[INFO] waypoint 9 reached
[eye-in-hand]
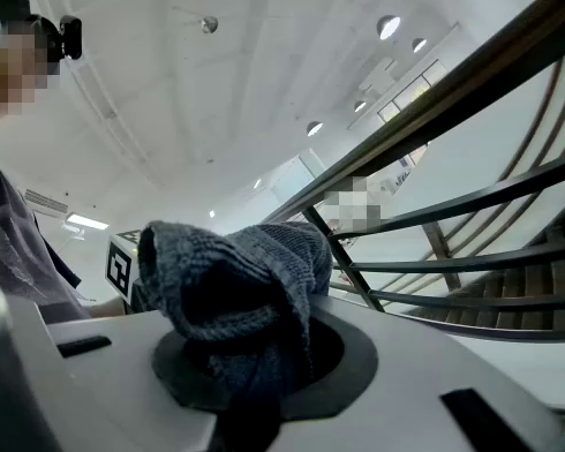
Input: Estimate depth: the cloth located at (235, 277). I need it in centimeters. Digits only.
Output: 7.3
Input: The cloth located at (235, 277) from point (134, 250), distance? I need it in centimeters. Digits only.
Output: 17.5
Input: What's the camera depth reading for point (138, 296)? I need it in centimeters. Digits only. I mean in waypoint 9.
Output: 16.1
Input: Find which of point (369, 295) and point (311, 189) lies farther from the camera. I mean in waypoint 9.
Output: point (369, 295)
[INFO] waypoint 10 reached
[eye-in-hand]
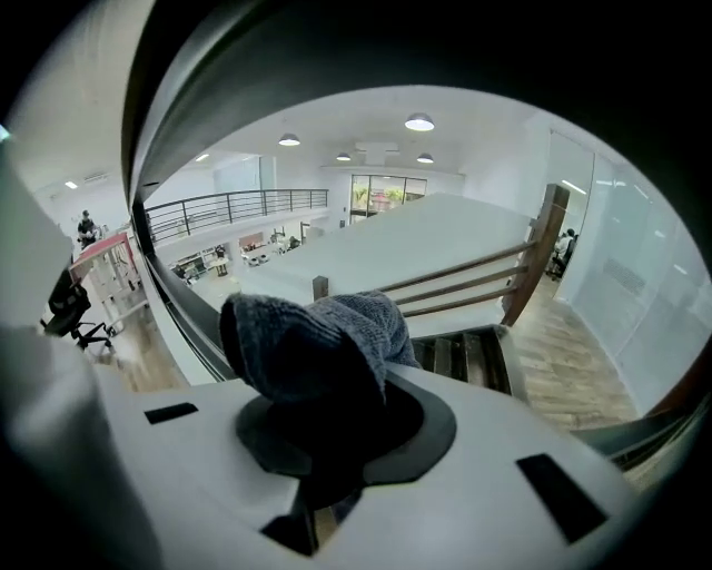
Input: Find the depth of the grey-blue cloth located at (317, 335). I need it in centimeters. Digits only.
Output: 7.5
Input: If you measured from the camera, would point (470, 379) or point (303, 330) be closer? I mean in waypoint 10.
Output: point (303, 330)
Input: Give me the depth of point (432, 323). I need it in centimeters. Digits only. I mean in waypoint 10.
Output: 145.6
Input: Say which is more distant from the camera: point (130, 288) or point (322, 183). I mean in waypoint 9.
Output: point (322, 183)
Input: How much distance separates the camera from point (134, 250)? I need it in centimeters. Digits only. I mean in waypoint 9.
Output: 16.3
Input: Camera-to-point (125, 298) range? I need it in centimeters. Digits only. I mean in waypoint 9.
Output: 16.5
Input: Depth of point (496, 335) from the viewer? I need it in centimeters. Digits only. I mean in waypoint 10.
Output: 108.1
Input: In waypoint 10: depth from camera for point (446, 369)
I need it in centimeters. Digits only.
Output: 115.3
